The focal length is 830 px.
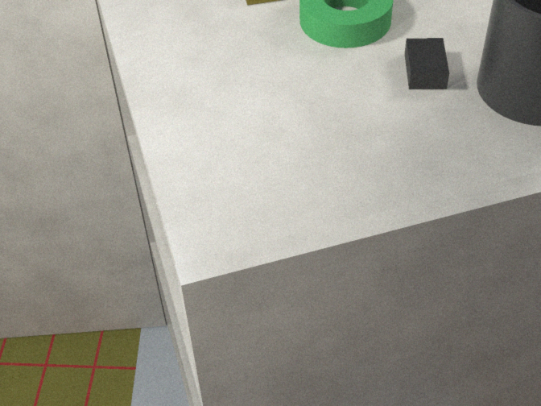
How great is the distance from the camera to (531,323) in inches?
22.87

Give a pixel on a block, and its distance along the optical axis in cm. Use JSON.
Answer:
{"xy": [426, 64], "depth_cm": 52.7}

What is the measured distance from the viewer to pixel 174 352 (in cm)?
93.8

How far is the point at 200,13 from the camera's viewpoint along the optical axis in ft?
1.948

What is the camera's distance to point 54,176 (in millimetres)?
766

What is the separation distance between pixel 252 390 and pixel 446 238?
16.1cm

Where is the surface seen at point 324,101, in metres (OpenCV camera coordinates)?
(0.034, -0.064, 0.526)

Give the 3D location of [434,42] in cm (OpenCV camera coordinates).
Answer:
(10.7, -10.5, 54.2)

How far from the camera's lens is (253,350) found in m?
0.499

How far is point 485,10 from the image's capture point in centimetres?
58.6

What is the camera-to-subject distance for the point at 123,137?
0.735 meters

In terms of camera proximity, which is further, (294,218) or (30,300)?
(30,300)

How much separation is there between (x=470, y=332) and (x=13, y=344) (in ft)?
1.923

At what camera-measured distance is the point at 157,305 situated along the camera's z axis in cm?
92.8

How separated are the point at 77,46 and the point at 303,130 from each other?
0.800 ft

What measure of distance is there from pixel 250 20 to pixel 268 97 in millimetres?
84
